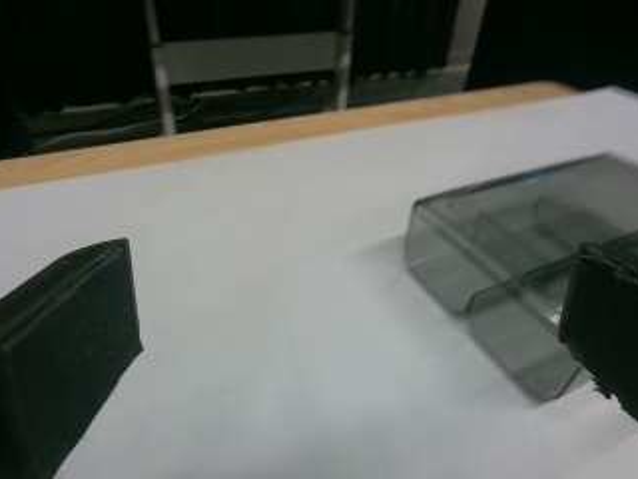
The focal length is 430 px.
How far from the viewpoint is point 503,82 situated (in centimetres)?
143.3

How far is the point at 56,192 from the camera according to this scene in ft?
1.086

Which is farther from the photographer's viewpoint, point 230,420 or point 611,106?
point 611,106

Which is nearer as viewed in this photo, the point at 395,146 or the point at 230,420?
the point at 230,420

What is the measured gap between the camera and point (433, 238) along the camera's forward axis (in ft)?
0.820

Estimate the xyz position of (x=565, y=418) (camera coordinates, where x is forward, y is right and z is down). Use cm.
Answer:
(20.7, 11.7, 8.5)

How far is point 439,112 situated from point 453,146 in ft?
0.480

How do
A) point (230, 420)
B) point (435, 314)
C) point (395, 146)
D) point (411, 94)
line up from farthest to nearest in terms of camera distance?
1. point (411, 94)
2. point (395, 146)
3. point (435, 314)
4. point (230, 420)

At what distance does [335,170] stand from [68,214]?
8.45 inches

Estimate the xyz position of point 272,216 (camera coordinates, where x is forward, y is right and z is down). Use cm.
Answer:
(32.3, -3.5, -1.7)

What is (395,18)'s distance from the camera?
2.366 meters

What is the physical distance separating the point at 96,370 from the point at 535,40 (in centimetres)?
150.6

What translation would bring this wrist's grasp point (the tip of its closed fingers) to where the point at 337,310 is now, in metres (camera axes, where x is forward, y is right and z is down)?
(0.139, 0.004, 0.033)

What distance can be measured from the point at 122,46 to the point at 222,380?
2051mm

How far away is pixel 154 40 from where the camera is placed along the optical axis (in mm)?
1471

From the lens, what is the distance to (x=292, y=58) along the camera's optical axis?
1.764 m

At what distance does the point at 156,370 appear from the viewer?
213 mm

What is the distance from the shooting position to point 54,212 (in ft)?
1.020

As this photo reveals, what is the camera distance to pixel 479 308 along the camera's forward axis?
0.231m

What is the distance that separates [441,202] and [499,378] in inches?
4.25

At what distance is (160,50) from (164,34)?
0.265 meters

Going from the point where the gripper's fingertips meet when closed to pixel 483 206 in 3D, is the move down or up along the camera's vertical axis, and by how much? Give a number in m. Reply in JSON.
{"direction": "up", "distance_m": 0.030}

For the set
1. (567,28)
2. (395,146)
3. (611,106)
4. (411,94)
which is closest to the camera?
(395,146)

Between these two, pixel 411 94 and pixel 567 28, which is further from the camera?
pixel 411 94

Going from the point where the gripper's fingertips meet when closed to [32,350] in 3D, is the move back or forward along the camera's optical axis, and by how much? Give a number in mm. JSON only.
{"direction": "back", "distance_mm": 58}

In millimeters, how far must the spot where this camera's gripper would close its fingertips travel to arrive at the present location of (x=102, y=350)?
61

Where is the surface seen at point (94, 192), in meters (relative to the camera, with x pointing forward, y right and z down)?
(0.334, -0.176, -0.037)
